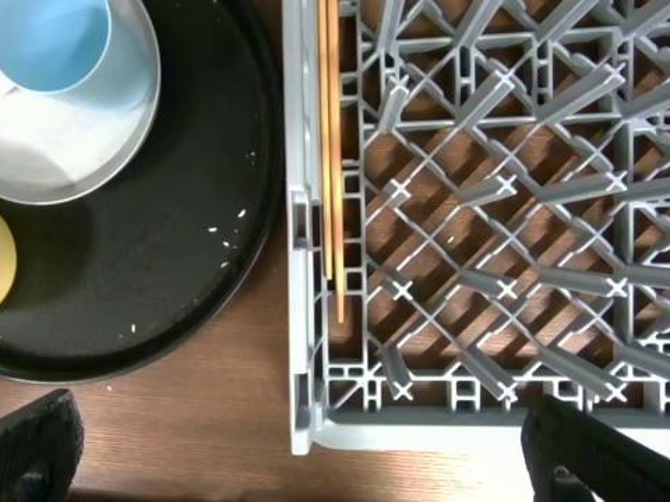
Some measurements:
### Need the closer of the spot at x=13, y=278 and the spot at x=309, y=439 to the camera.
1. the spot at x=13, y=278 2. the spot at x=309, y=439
2. the spot at x=309, y=439

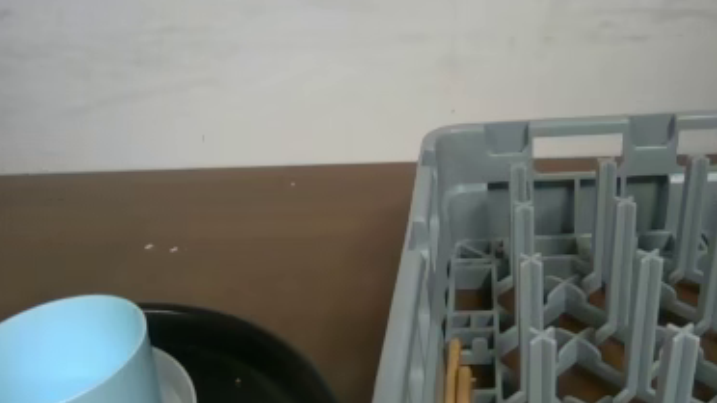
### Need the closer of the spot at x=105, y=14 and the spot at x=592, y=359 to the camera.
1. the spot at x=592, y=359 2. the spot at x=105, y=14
1. the spot at x=592, y=359

